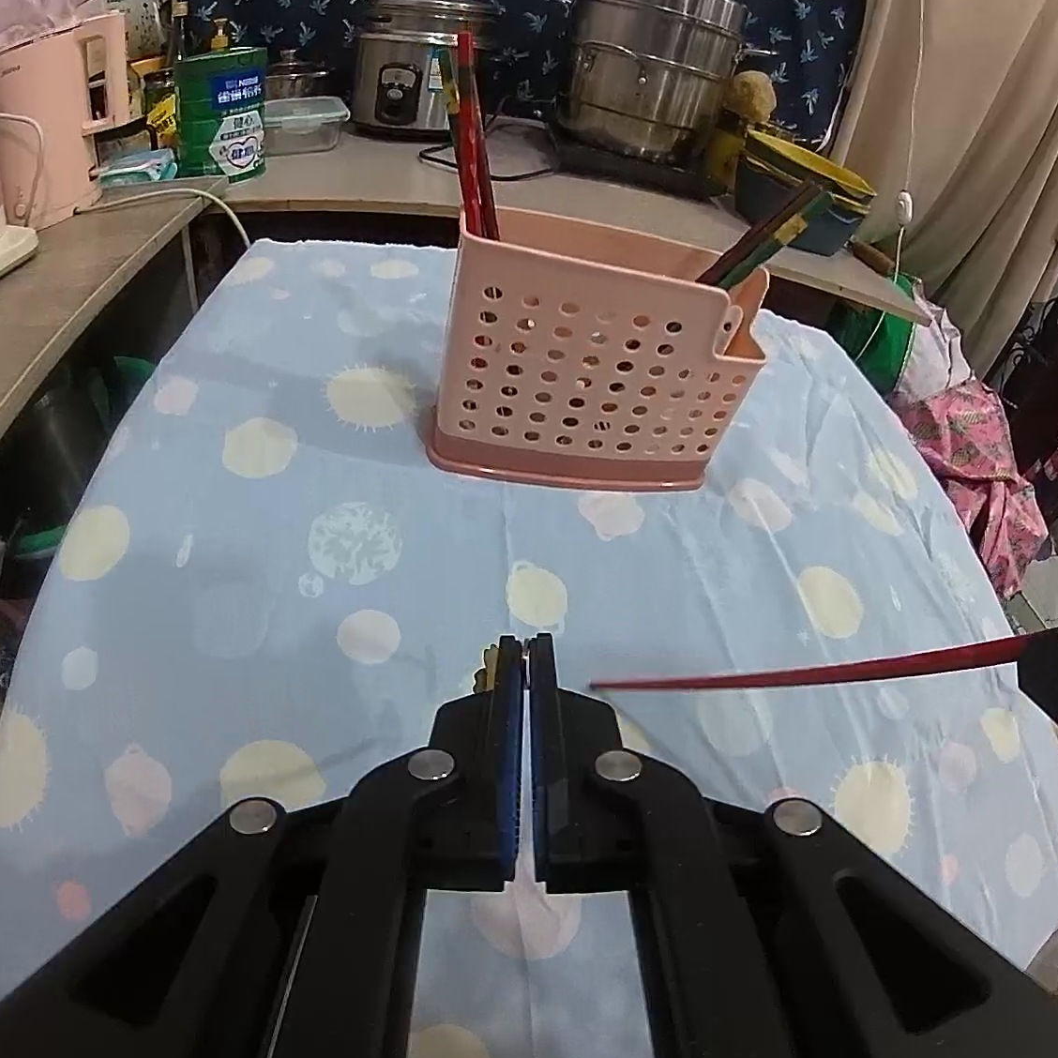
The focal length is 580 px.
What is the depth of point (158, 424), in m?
0.32
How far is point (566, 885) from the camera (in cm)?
6.6
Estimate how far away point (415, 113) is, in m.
0.76
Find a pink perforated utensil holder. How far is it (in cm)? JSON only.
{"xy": [589, 368], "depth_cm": 29.8}
